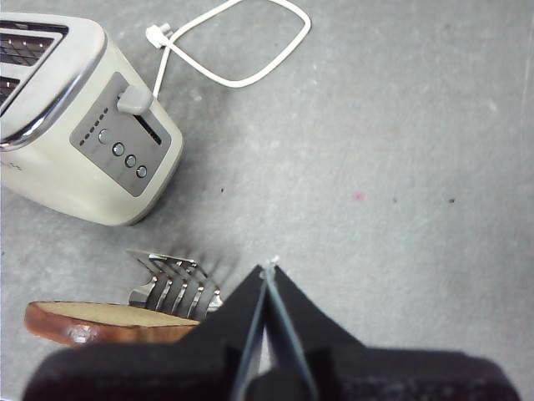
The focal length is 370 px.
Would shoving the toaster rightward bring it closer to the middle of the picture?
a: yes
b: no
a
Hooking the toaster and towing it leftward across the picture would take it which way, away from the centre or toward the centre?
a: toward the centre
b: away from the centre
b
